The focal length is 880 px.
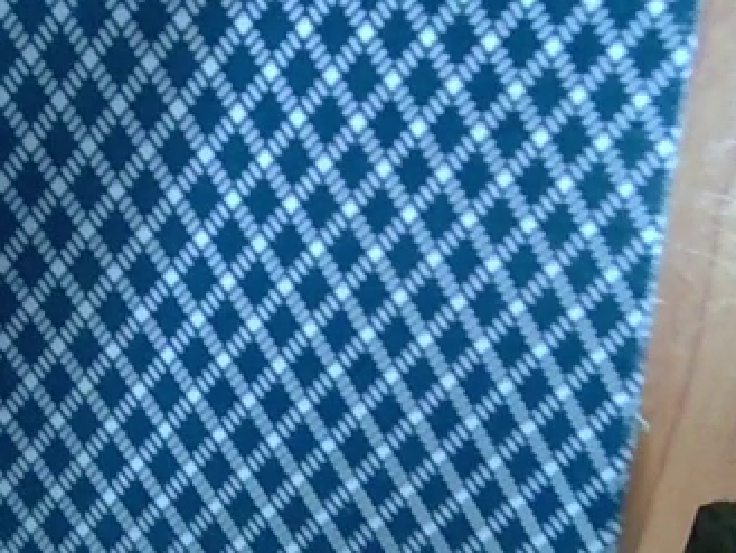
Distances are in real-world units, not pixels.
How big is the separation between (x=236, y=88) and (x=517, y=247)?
23 millimetres

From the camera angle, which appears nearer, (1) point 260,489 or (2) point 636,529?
(1) point 260,489

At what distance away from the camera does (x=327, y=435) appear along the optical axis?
2.70 inches

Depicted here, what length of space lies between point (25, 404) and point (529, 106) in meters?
0.044

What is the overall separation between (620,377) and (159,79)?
40 millimetres

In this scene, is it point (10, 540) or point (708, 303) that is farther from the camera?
point (708, 303)

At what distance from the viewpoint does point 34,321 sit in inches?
2.56

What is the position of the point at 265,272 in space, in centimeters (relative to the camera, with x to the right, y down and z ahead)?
(-0.8, 0.0, 6.5)

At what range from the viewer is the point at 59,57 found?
0.060 metres

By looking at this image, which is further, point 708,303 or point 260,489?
point 708,303

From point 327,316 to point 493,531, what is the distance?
0.072 ft

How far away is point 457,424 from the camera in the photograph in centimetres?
6.9

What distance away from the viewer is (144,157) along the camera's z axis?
0.203ft

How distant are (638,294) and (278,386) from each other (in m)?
0.027

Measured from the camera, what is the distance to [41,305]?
2.55 inches

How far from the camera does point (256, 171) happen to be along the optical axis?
0.205ft

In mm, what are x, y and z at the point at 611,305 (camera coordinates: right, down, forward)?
(18, 2, 66)

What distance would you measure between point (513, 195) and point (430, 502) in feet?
0.082

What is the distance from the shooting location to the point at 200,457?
69mm

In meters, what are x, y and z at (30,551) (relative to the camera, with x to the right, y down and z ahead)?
(-0.028, 0.023, 0.070)

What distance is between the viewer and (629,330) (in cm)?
6.7
